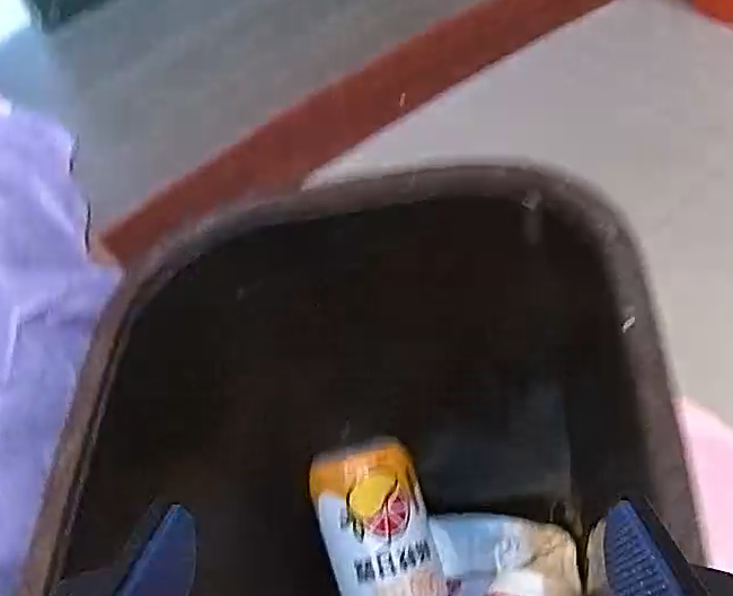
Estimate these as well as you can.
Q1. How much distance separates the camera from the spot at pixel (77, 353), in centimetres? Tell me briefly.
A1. From the viewpoint of this photo, the spot at pixel (77, 353) is 27.0cm away.

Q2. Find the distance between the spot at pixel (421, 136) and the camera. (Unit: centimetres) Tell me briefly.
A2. The depth of the spot at pixel (421, 136) is 127.6cm.

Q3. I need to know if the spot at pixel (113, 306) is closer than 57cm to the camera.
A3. Yes

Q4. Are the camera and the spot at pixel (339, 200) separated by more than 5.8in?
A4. Yes

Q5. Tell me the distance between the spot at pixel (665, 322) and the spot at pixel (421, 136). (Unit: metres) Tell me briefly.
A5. Between the spot at pixel (665, 322) and the spot at pixel (421, 136), the distance is 0.608m.

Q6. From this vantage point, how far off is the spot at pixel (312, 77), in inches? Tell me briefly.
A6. The spot at pixel (312, 77) lies at roughly 49.8in from the camera.

